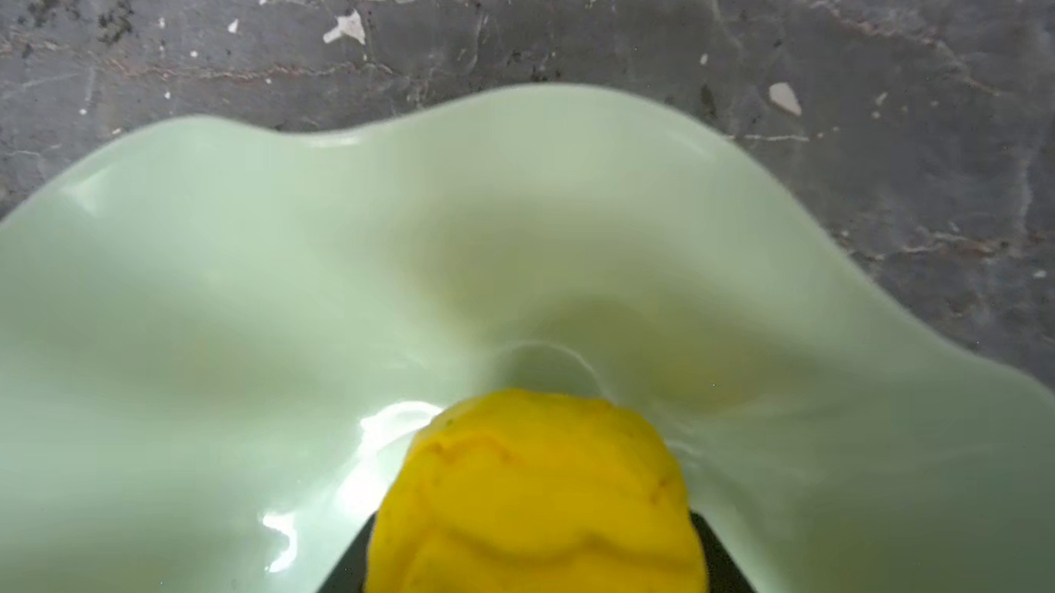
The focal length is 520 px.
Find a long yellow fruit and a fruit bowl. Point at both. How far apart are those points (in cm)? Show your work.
Long yellow fruit: at (534, 556), depth ≈ 6.5 cm
Fruit bowl: at (115, 443), depth ≈ 9.8 cm
Gap in the image plane ≈ 7.9 cm
Depth gap = 9.8 - 6.5 = 3.3 cm
Straight-line distance = √(gap in the image plane² + depth gap²) = √(7.9² + 3.3²) = 8.6 cm
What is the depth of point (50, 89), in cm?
14.2
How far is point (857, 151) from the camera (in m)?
0.127
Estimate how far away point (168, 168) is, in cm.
7.4
